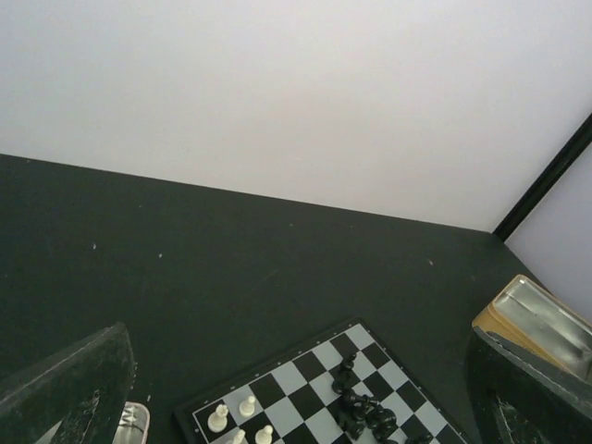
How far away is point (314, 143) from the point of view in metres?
0.713

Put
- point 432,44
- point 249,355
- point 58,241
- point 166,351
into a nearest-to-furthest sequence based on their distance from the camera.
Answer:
1. point 166,351
2. point 249,355
3. point 58,241
4. point 432,44

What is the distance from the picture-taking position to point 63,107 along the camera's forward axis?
0.574 m

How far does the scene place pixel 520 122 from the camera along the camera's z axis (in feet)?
2.562

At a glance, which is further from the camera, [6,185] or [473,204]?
[473,204]

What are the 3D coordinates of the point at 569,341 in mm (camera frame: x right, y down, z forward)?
(507, 218, 669)

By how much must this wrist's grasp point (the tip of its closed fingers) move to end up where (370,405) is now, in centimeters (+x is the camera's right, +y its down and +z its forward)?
(8.2, 17.3, 31.5)

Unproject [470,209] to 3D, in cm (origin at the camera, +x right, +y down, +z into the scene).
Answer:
(44.6, -4.0, 93.2)

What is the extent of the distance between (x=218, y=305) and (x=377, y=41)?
0.498 metres

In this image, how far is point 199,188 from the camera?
0.670 m

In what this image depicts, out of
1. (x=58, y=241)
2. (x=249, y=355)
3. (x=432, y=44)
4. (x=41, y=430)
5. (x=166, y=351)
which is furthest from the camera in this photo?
(x=432, y=44)

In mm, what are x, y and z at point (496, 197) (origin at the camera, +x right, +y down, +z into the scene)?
(508, -70, 921)

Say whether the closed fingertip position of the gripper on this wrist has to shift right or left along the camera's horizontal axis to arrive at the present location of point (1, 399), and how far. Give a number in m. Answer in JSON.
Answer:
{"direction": "left", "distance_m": 0.048}

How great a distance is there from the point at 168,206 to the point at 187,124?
0.497ft

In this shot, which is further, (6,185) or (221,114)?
(221,114)

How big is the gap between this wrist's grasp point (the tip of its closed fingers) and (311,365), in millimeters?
363

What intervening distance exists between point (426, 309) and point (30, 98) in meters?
0.720

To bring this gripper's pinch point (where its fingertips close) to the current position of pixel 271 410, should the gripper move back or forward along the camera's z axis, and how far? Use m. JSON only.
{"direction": "forward", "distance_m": 0.279}

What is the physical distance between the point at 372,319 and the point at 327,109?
0.382 m

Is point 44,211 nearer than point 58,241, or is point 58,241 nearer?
point 58,241

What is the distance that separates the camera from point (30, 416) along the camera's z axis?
0.060 m

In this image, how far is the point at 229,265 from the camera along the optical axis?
54.1 centimetres

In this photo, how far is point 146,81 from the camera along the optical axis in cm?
57.5

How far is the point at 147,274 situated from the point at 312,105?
1.326 ft

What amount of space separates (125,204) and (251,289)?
244 millimetres

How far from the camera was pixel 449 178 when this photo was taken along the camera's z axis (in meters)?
0.846

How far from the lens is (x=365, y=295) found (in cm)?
59.1
